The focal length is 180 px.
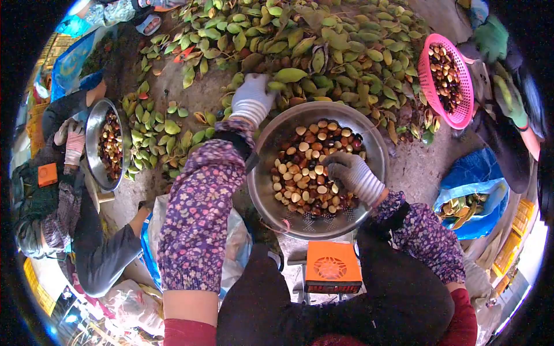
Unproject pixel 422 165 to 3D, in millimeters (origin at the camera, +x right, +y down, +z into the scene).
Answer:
(502, -58, 485)

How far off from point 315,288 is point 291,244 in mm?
387

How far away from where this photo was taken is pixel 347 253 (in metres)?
0.275

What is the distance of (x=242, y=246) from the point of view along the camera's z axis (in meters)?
0.478

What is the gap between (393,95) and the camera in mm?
400

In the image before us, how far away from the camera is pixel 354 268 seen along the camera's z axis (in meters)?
0.240

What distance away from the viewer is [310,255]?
279 mm

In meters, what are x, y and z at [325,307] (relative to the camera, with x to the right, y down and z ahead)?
(0.122, 0.349, 0.392)

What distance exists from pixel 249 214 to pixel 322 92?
40.0 centimetres

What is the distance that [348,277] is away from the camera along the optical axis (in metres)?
0.221

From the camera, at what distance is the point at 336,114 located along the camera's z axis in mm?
405

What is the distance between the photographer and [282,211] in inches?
19.52

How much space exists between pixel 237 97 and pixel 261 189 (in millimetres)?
251

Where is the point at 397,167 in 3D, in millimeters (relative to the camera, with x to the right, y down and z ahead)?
(378, -44, 491)

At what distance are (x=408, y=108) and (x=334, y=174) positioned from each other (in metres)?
0.365

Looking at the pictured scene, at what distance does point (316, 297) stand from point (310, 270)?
0.627 metres

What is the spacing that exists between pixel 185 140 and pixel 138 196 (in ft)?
1.235

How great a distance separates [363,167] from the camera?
31.2 cm
